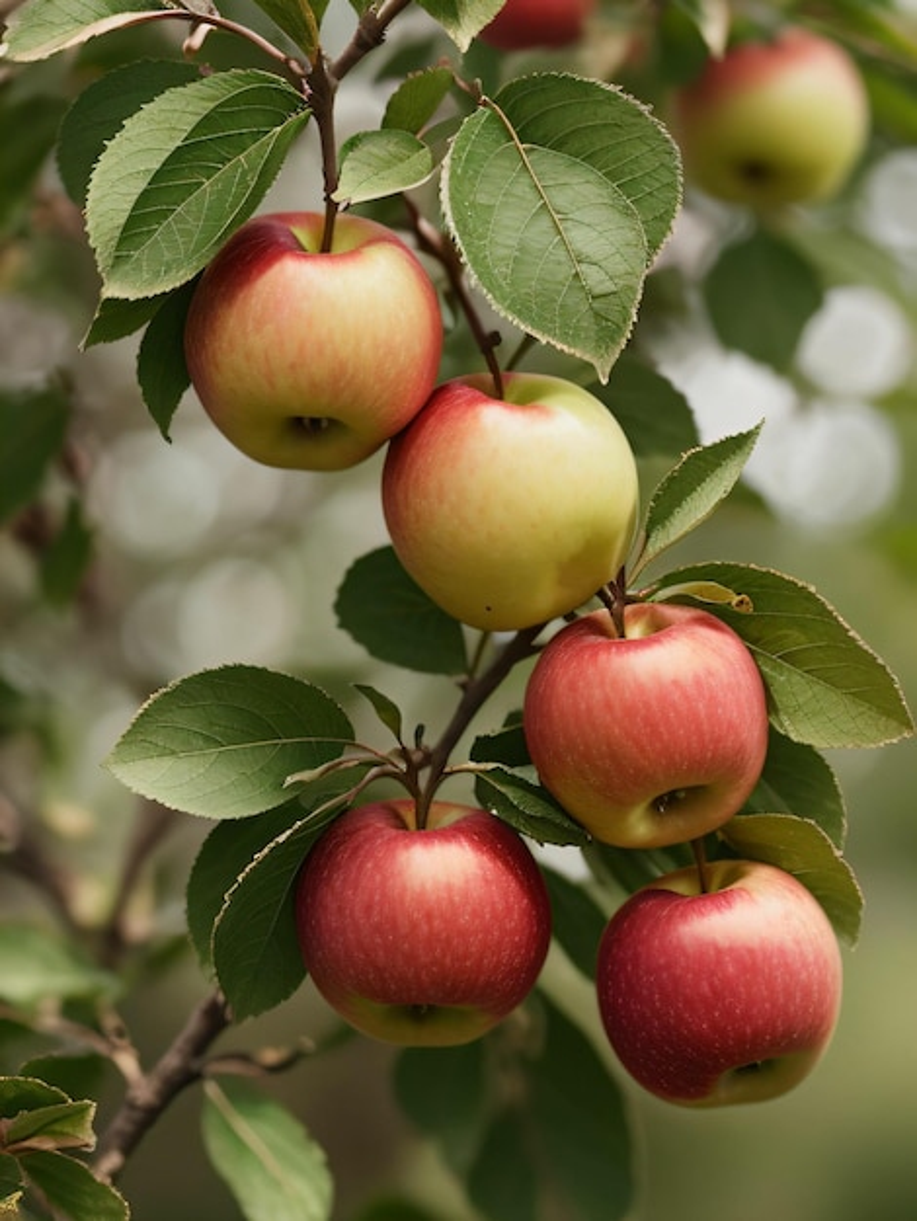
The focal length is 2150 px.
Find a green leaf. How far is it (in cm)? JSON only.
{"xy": [545, 238], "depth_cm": 58.8}
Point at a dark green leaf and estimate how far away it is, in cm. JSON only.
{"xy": [229, 740], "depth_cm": 63.4}
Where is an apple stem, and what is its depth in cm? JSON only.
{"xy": [459, 289], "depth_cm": 71.5}
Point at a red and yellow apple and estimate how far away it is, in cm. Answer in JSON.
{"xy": [510, 498], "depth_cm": 60.3}
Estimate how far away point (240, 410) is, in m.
0.608
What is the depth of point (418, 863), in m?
0.611
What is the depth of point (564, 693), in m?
0.602
